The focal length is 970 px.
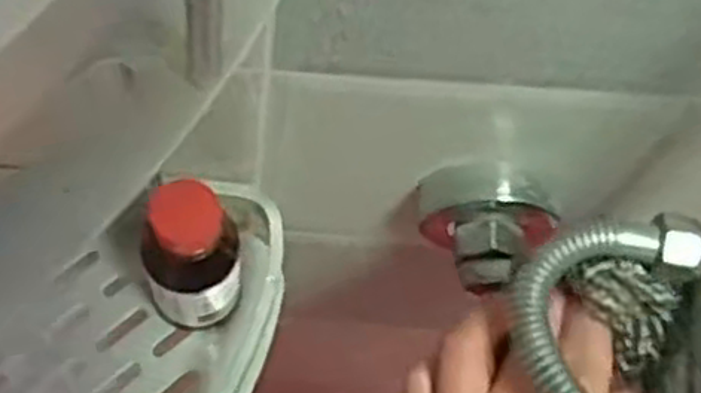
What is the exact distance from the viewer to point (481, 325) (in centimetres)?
37.2

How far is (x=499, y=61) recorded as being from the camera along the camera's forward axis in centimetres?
35.5

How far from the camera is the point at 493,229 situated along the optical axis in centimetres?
41.7

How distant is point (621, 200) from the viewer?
1.442 feet

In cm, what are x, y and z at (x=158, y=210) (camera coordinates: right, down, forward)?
(-7.7, 0.6, 38.2)

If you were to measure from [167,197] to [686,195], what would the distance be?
21.6 centimetres

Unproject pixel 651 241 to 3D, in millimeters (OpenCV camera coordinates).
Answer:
(105, 17, 366)

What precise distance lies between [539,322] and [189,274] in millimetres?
145

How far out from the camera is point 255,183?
0.43 meters

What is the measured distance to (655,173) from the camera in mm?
423

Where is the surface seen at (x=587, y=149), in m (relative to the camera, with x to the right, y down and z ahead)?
(0.093, -0.018, 0.410)

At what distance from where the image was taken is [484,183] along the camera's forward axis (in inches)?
16.83

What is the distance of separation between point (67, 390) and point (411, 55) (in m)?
0.24

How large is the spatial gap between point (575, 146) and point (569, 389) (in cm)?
11.2

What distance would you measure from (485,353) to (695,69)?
12.1 cm

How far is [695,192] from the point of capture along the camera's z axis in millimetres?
429

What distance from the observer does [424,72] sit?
0.36m
